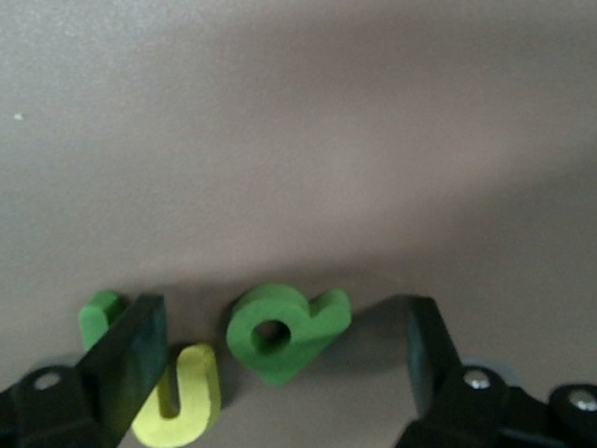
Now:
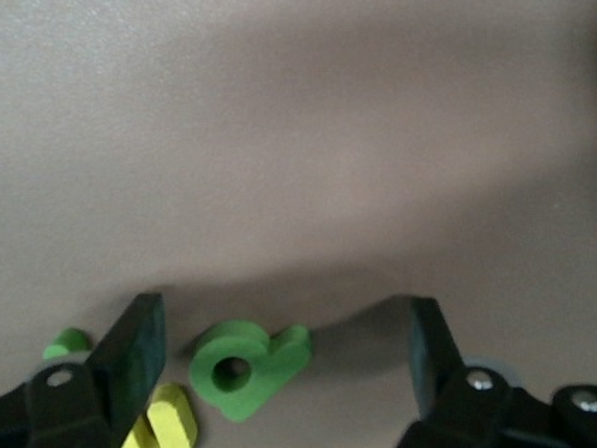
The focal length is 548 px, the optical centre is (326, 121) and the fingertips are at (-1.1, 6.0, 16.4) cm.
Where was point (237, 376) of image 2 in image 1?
[275, 340]
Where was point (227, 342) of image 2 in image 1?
[266, 305]
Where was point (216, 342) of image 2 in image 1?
[255, 304]
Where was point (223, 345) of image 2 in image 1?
[262, 307]
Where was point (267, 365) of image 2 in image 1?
[305, 329]
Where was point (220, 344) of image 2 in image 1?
[259, 306]
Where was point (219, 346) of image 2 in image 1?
[258, 309]
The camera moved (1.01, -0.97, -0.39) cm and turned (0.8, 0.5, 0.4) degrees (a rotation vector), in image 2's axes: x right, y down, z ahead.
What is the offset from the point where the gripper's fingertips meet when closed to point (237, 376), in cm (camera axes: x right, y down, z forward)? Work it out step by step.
Same point in image 1: (275, 340)
Lens distortion: small
Without the rotation = (275, 340) rotated by (-0.8, -0.5, -0.4) degrees = (271, 349)
Disparity in x = 271 - 237 = 34 px
Pixels from centre = 271 - 326 = -55 px
Depth = (focal length * move right - pixels from centre * move ahead) / disparity = (548 * 1.01 - (-55) * (-0.39)) / 34 = (553.48 - 21.45) / 34 = 532.03 / 34 = 15.6 cm
Right of the camera = (x - centre x) * depth / focal length = (237 - 326) * 15.6 / 548 = -2.5 cm
Down from the camera = (y - centre y) * depth / focal length = (376 - 121) * 15.6 / 548 = 7.3 cm
Offset = (right, down, depth) - fingertips = (-2.5, 7.3, 15.6) - (-1.1, 6.0, 16.4) = (-1.4, 1.3, -0.8) cm
Between the fingers? maybe
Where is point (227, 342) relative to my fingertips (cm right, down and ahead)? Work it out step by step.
Same point in image 1: (266, 305)
Lens distortion: small
Without the rotation = (266, 305) rotated by (-0.8, -0.5, -0.4) degrees = (262, 314)
Disparity in x = 262 - 227 = 35 px
Pixels from centre = 262 - 326 = -64 px
Depth = (focal length * move right - pixels from centre * move ahead) / disparity = (548 * 1.01 - (-64) * (-0.39)) / 35 = (553.48 - 24.96) / 35 = 528.52 / 35 = 15.1 cm
Right of the camera = (x - centre x) * depth / focal length = (227 - 326) * 15.1 / 548 = -2.7 cm
Down from the camera = (y - centre y) * depth / focal length = (342 - 121) * 15.1 / 548 = 6.1 cm
Offset = (right, down, depth) - fingertips = (-2.7, 6.1, 15.1) - (-1.1, 6.0, 16.4) = (-1.6, 0.1, -1.3) cm
Between the fingers? yes
